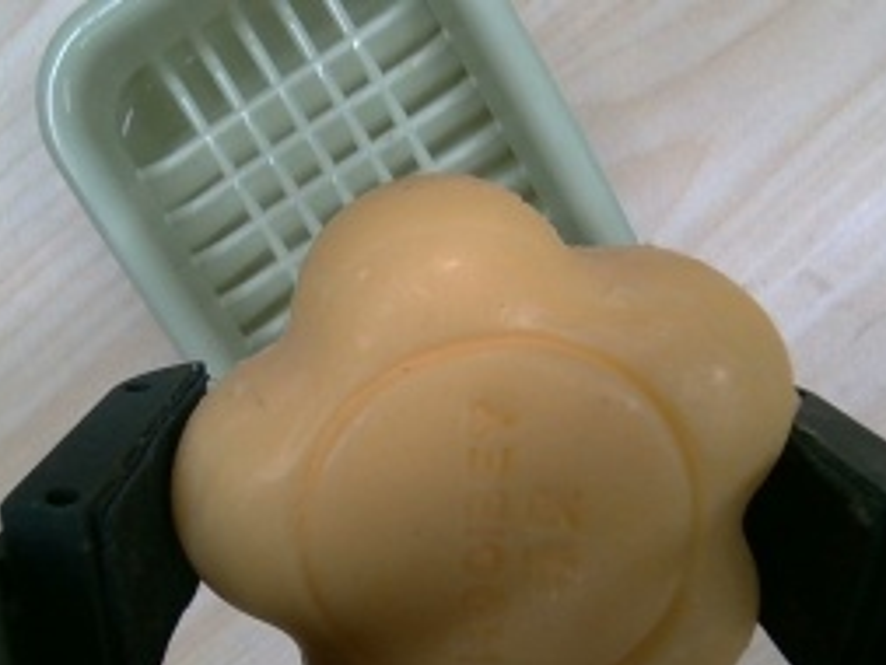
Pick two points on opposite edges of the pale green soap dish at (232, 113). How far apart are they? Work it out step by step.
True size ≈ 8.7 cm
Edge pixels: (87, 210), (541, 65)
Size in the image = √((541 − 87)² + (210 − 65)²) = 477 px
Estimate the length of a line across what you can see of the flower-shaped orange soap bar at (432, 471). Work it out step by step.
True size ≈ 6.5 cm
Edge pixels: (216, 391), (754, 591)
Size in the image = √((754 − 216)² + (591 − 391)²) = 574 px
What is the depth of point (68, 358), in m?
0.179
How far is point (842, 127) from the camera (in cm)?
16.9
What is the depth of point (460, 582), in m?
0.078
